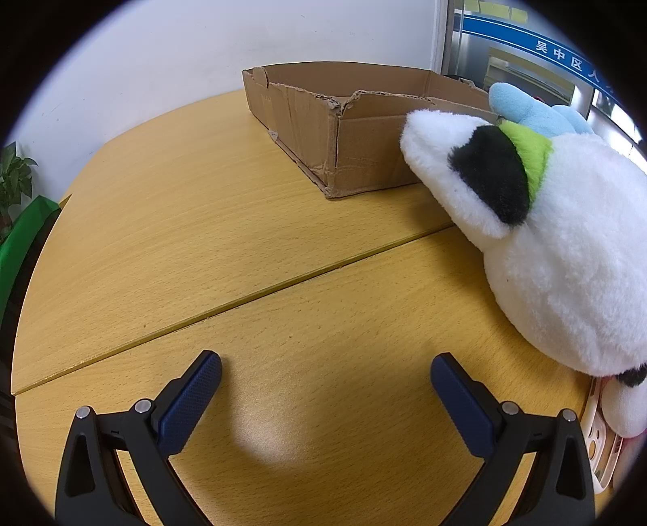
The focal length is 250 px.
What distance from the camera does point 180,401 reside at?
6.9cm

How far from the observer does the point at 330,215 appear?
0.17 m

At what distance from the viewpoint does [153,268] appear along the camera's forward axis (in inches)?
5.72

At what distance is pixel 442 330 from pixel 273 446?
10.3 cm

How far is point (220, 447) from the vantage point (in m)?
0.09

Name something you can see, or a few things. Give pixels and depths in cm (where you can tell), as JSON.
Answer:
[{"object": "light blue plush", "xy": [525, 109]}, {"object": "wooden table", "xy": [202, 227], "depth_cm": 16.8}, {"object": "open cardboard box", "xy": [364, 121], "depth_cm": 12.2}, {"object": "potted plant", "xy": [14, 182]}]

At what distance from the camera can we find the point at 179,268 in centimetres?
14.5

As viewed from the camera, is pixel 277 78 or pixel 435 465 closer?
pixel 435 465

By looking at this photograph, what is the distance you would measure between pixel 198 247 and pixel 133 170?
0.25m

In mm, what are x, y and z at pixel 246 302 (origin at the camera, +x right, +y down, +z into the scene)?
(-43, 12, 132)

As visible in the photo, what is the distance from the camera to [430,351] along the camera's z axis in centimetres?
11.6

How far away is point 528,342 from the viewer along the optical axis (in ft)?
0.37

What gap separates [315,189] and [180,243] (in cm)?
11.2

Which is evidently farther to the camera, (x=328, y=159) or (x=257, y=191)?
(x=257, y=191)

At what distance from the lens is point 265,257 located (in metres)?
0.15

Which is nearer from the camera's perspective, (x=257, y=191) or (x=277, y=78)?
(x=257, y=191)

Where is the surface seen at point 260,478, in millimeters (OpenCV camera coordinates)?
(-28, 86, 80)

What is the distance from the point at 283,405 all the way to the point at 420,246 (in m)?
0.13
